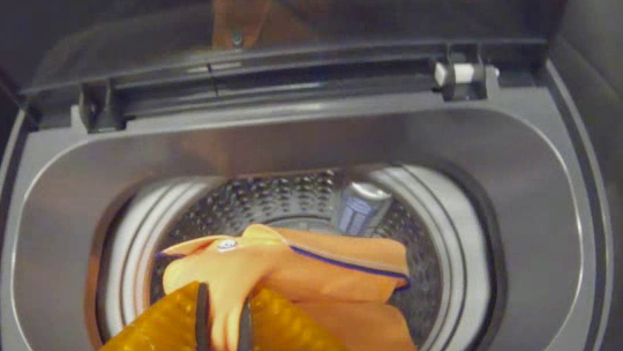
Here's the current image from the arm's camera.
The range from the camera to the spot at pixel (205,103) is 21 centimetres.
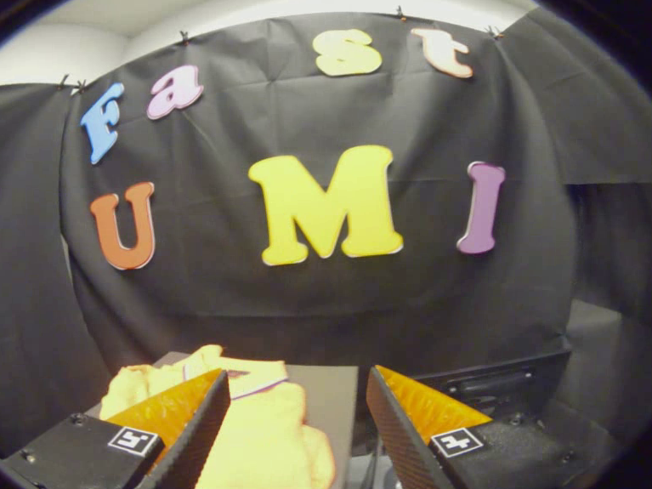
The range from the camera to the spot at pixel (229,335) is 79 centimetres.
